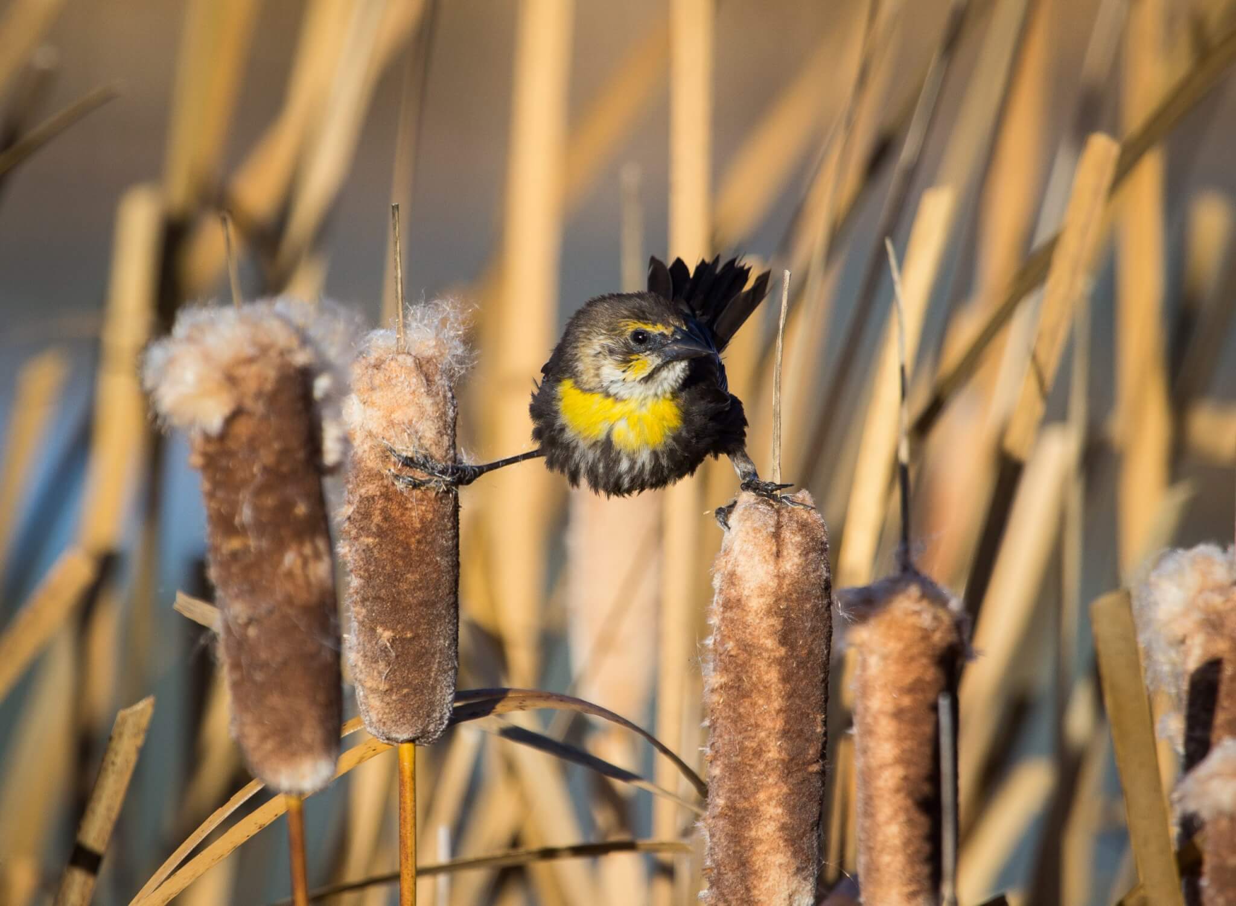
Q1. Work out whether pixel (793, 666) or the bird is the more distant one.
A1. the bird

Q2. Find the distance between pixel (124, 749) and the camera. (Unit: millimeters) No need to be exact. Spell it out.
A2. three hundred twenty-one millimetres

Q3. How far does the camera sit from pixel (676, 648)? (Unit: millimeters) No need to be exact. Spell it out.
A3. four hundred eighteen millimetres

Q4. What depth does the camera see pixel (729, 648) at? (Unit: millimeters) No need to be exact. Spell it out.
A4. three hundred seventeen millimetres

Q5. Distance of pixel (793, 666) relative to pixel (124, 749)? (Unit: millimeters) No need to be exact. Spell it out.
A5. one hundred thirty-two millimetres

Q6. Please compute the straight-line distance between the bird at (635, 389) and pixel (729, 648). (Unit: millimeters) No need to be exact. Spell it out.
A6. one hundred forty-eight millimetres

